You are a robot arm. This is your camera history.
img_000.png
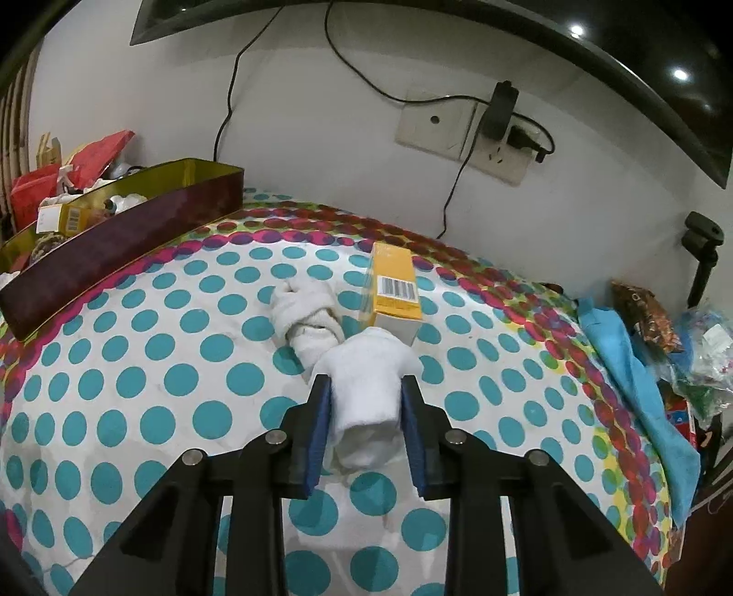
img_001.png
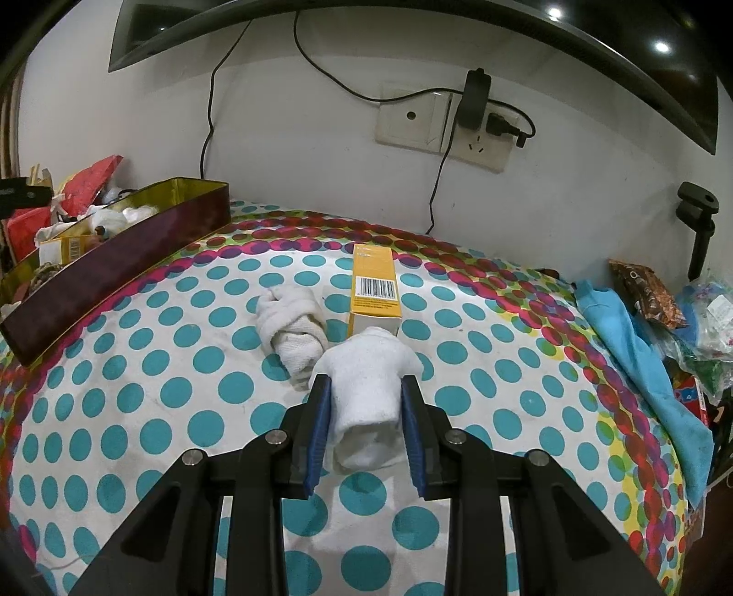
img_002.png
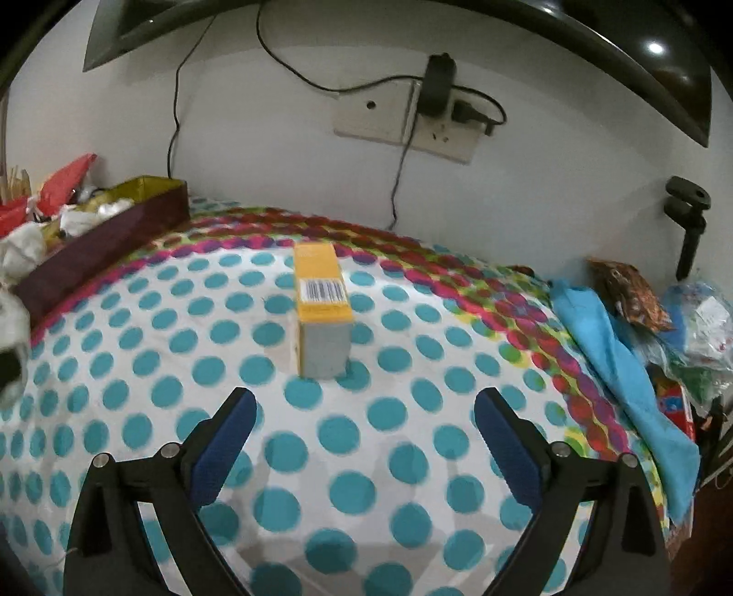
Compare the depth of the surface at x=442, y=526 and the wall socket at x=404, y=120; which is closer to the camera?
Comparing the surface at x=442, y=526 and the wall socket at x=404, y=120, the smaller distance from the camera belongs to the surface at x=442, y=526.
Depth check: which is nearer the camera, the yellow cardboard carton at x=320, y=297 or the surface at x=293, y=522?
Out of the yellow cardboard carton at x=320, y=297 and the surface at x=293, y=522, closest to the camera is the surface at x=293, y=522.
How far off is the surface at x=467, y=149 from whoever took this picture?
From the lens, the surface at x=467, y=149 is about 27.6 centimetres away.
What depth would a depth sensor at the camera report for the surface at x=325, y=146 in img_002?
The surface at x=325, y=146 in img_002 is at a depth of 31.2 centimetres.
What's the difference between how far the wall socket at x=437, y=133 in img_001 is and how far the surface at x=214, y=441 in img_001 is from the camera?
The additional distance from the camera to the wall socket at x=437, y=133 in img_001, beyond the surface at x=214, y=441 in img_001, is 15.9 centimetres.
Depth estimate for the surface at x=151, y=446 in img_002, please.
From where the picture was taken, the surface at x=151, y=446 in img_002 is about 11.2 centimetres away.
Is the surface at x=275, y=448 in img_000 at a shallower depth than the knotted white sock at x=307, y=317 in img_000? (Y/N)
Y.
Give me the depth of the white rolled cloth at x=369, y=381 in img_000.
The distance between the lens and the white rolled cloth at x=369, y=381 in img_000 is 11.1 centimetres.
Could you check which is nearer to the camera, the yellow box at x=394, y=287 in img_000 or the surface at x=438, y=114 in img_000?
In the depth comparison of the yellow box at x=394, y=287 in img_000 and the surface at x=438, y=114 in img_000, the closer one is the yellow box at x=394, y=287 in img_000.
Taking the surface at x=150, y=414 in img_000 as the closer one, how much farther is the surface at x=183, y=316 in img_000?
Seen from the camera, the surface at x=183, y=316 in img_000 lies further off than the surface at x=150, y=414 in img_000 by about 6.2 centimetres.
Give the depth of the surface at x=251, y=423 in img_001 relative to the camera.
The surface at x=251, y=423 in img_001 has a depth from the camera of 14.5 centimetres.
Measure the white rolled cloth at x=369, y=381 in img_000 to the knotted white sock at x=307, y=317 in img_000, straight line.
The distance of the white rolled cloth at x=369, y=381 in img_000 from the knotted white sock at x=307, y=317 in img_000 is about 6.8 centimetres.
